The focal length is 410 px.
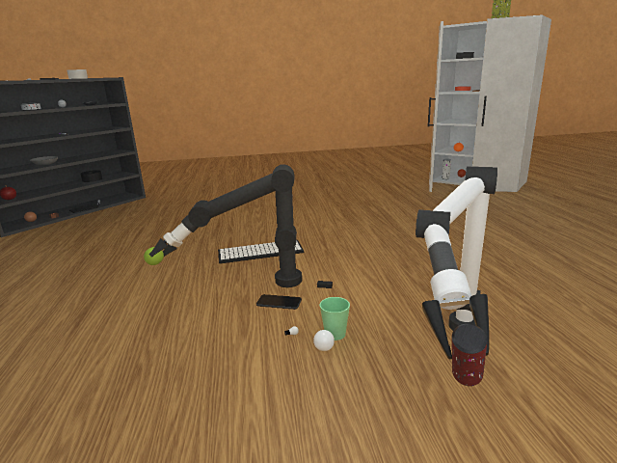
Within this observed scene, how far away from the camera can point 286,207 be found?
138.9cm

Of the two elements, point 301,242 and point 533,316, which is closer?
point 533,316

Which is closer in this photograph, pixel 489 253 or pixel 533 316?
pixel 533 316

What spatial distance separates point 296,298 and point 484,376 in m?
0.62

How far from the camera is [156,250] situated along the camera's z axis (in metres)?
1.43

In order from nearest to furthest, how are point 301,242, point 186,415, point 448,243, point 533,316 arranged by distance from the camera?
1. point 448,243
2. point 186,415
3. point 533,316
4. point 301,242

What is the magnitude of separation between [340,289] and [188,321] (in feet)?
1.71

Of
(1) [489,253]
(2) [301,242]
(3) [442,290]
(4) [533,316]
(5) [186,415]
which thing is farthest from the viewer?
(2) [301,242]

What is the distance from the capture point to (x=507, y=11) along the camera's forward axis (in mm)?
2389

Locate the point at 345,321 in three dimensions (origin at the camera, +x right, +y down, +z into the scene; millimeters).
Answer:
(105, 254, 1157)

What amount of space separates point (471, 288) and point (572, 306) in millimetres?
423

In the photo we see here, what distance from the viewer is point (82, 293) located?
1496mm

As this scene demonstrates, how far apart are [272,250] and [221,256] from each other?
0.707 feet

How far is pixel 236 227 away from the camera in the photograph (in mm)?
2101

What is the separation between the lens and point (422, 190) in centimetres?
260.5

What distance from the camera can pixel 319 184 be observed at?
284.8 centimetres

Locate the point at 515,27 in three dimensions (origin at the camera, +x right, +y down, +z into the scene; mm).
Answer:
(1106, -1091, 2194)

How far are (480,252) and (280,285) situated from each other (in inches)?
27.59

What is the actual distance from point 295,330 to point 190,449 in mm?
435

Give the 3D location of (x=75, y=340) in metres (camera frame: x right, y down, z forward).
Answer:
(-0.693, 0.326, 1.221)

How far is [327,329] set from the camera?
1.17 m

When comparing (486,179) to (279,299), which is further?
(279,299)

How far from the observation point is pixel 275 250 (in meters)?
1.76
